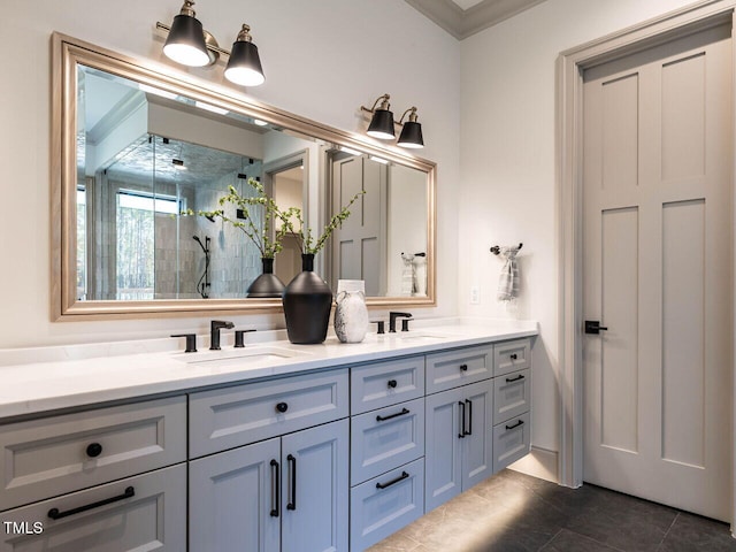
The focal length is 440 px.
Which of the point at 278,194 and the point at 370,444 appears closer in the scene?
the point at 370,444

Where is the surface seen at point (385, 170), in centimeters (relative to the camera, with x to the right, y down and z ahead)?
(10, -62, 259)

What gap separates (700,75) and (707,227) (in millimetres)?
750

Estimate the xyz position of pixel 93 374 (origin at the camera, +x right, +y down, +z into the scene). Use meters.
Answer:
(-0.74, 0.26, 1.19)

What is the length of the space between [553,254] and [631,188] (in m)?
0.53

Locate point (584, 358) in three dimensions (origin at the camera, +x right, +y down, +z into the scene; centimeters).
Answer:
(125, 47, 255)

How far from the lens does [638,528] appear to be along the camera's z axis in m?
2.06

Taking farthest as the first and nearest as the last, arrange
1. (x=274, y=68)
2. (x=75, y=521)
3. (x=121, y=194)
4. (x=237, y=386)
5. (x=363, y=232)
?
1. (x=363, y=232)
2. (x=274, y=68)
3. (x=121, y=194)
4. (x=237, y=386)
5. (x=75, y=521)

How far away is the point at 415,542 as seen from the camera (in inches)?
76.4

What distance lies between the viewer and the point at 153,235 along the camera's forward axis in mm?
1658

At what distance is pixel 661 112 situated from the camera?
2293 millimetres

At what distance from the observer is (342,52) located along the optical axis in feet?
7.60

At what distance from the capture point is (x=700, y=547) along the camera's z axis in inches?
74.9

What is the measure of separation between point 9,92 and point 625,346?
113 inches

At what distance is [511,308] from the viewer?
9.01 feet

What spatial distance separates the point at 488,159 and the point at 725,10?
131 cm

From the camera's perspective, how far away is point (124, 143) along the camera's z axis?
1.60 meters

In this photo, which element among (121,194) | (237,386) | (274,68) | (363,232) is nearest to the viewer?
(237,386)

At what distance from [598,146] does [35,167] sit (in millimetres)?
2649

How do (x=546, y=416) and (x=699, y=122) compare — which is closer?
(x=699, y=122)

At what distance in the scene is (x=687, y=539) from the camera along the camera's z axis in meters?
1.96

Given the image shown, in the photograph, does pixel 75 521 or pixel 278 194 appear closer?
pixel 75 521

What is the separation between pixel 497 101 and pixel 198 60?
1960 mm
